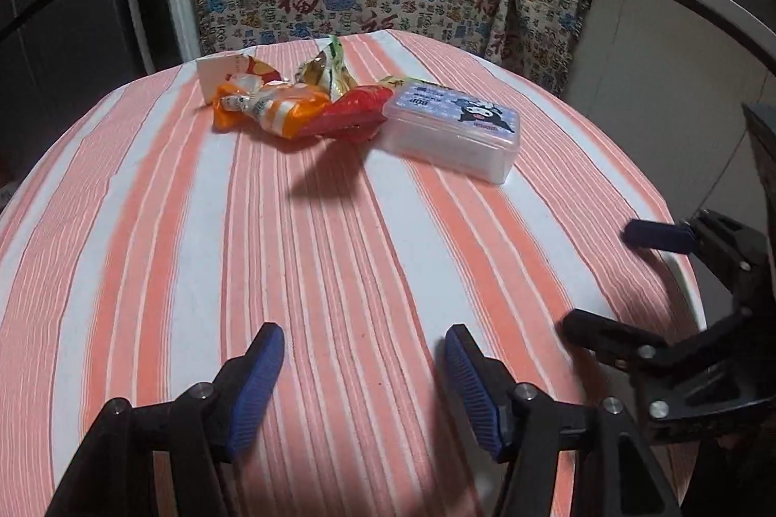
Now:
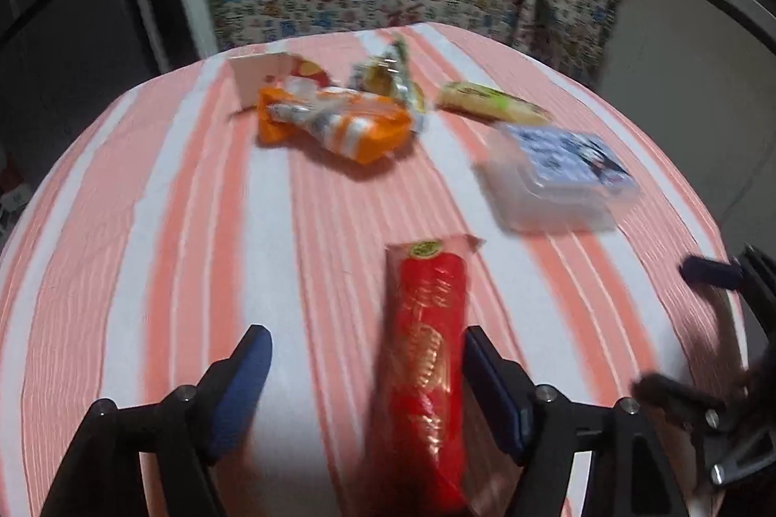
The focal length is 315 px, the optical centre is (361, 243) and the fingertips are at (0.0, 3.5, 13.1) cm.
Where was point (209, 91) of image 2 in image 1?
[183, 90]
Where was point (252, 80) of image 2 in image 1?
[214, 78]
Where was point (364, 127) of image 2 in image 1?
[288, 108]
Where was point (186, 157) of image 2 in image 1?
[155, 141]
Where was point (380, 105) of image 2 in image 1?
[305, 90]
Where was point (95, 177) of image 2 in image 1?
[81, 158]
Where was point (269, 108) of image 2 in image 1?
[222, 100]
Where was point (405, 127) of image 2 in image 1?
[323, 107]
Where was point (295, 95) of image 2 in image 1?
[243, 88]
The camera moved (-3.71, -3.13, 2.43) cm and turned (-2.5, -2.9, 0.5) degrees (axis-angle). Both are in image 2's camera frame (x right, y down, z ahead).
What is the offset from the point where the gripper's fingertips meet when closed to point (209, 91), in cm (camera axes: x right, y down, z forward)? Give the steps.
In image 1: (183, 90)
Lens distortion: too large to triangulate
Estimated depth ≈ 24.7 cm
Right of the camera ≈ -14.4 cm
Down from the camera ≈ -14.3 cm
Offset = (right, down, depth) - fingertips = (-14.4, -14.3, 24.7) - (0.0, 3.5, 13.1) = (-14.4, -17.8, 11.6) cm
Would the fingertips close on that exact spot? no
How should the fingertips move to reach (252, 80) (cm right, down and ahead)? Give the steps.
In image 1: (214, 78)
Lens distortion: too large to triangulate
Estimated depth ≈ 19.6 cm
Right of the camera ≈ -7.9 cm
Down from the camera ≈ -11.8 cm
Offset = (right, down, depth) - fingertips = (-7.9, -11.8, 19.6) - (0.0, 3.5, 13.1) = (-7.9, -15.3, 6.5) cm
Would the fingertips close on that exact spot? no
